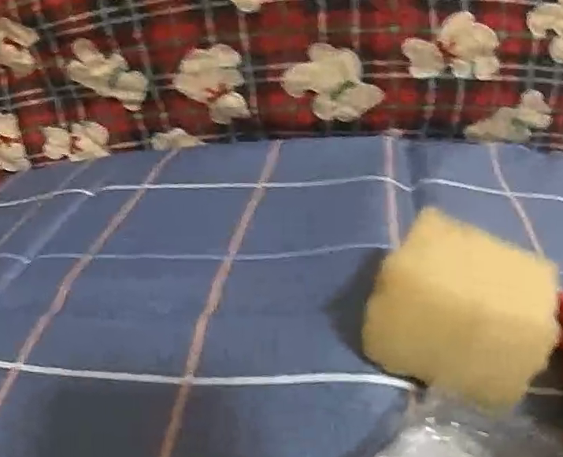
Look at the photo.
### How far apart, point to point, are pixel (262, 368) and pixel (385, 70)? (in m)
about 0.270 m

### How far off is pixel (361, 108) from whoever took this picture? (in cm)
about 38.6 cm

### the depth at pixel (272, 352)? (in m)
about 0.193 m

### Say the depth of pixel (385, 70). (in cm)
about 36.5 cm

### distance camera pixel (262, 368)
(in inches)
about 7.3 in

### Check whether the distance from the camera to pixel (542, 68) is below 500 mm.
yes

